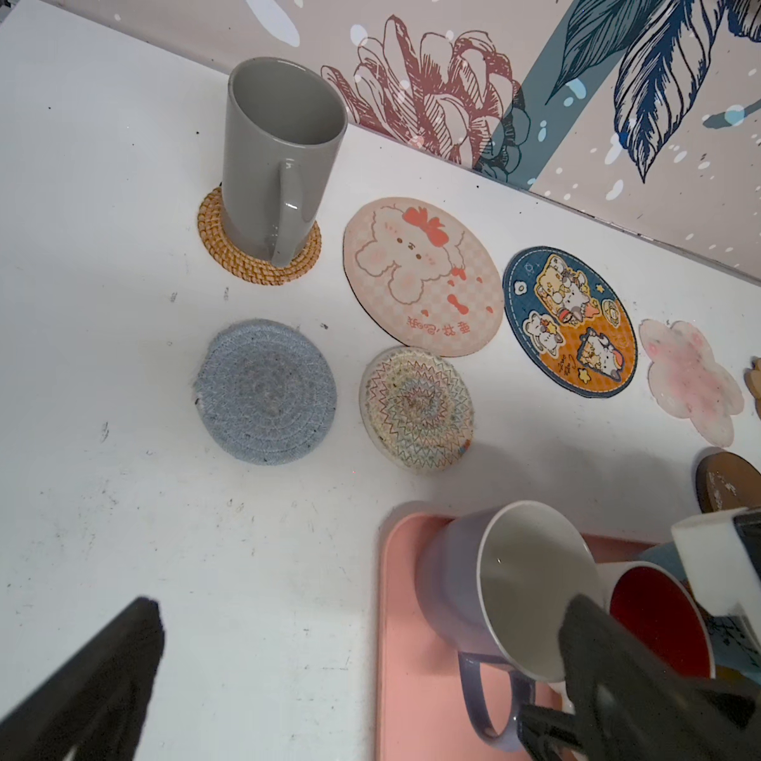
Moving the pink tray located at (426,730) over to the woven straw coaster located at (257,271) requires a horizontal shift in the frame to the left.
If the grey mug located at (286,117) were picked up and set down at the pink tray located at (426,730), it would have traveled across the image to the right.
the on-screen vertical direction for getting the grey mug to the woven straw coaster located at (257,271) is down
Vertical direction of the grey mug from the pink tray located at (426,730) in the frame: up
